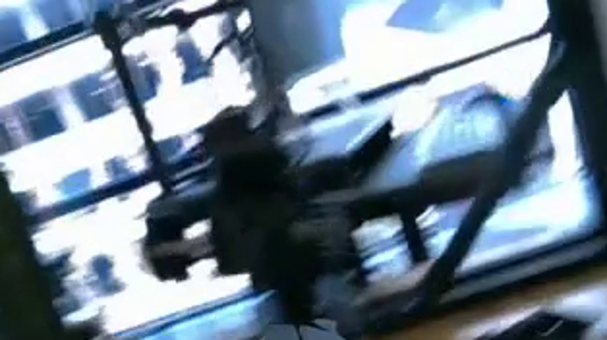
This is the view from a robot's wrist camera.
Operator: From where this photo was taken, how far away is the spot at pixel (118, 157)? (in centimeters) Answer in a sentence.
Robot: The range from the camera to the spot at pixel (118, 157) is 316.9 centimeters.
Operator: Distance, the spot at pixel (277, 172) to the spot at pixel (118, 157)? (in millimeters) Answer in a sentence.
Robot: From the spot at pixel (277, 172) to the spot at pixel (118, 157) it is 2761 millimeters.
